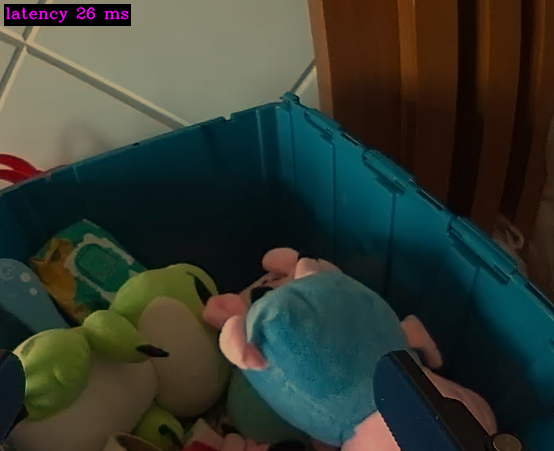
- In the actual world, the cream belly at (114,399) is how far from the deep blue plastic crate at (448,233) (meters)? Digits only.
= 0.259
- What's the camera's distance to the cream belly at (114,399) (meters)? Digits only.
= 0.249
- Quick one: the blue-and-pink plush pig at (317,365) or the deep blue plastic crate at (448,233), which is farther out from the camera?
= deep blue plastic crate
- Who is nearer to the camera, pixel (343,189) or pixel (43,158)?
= pixel (343,189)
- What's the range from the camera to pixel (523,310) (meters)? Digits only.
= 0.236
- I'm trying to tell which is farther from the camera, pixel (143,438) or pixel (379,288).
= pixel (379,288)
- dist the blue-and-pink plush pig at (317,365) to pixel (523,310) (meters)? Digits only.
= 0.139
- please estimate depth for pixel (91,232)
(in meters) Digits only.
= 0.480
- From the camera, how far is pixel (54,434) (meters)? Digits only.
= 0.219
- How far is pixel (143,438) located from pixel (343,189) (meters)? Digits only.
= 0.297
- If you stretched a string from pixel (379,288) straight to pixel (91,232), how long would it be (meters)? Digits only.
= 0.336
